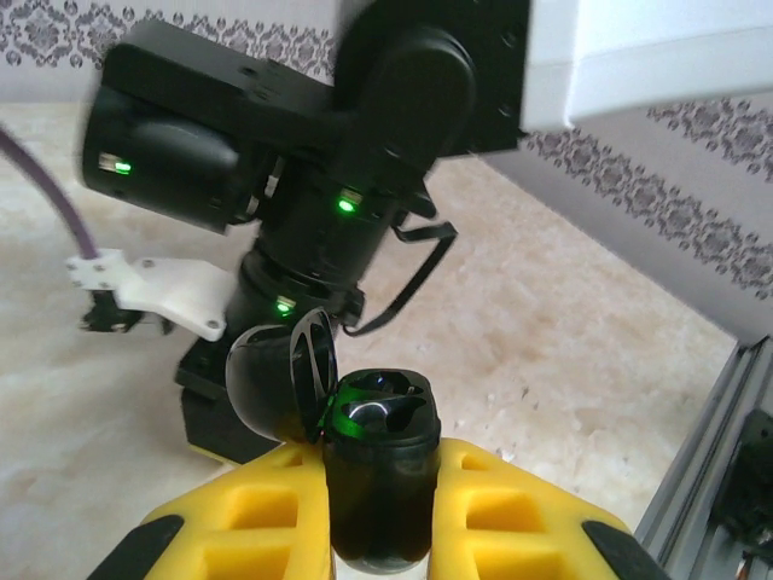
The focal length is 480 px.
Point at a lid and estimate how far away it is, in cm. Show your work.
Position in the image: (280, 367)
Endpoints: (282, 325), (282, 440)
Apparent span = 440 - 325 = 115 px
Physical span ~ 2.0 cm
Depth = focal length * physical span / apparent span = 480 * 2.0 / 115 = 8.3 cm
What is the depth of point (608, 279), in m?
0.649
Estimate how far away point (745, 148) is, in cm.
63.2
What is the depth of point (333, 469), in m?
0.076
